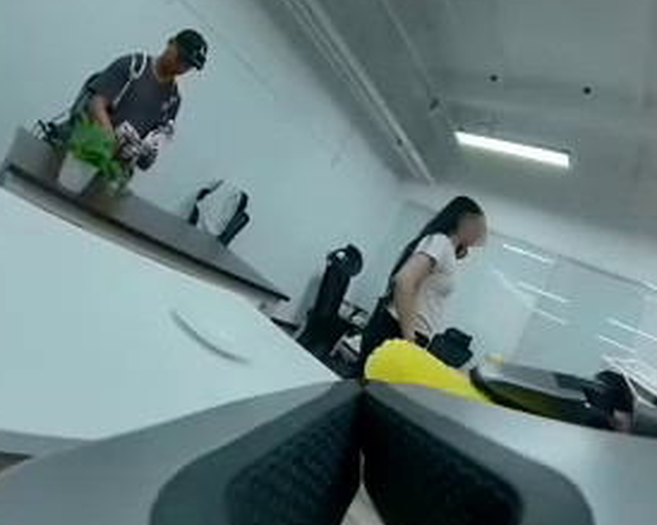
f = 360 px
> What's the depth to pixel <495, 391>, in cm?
23 cm
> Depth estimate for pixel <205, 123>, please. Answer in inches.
122 in
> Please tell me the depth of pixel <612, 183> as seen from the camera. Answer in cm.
355 cm
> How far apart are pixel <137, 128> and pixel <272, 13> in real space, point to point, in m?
2.19 m
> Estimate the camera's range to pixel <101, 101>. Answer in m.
1.58 m
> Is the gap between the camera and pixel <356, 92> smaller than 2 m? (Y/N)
N
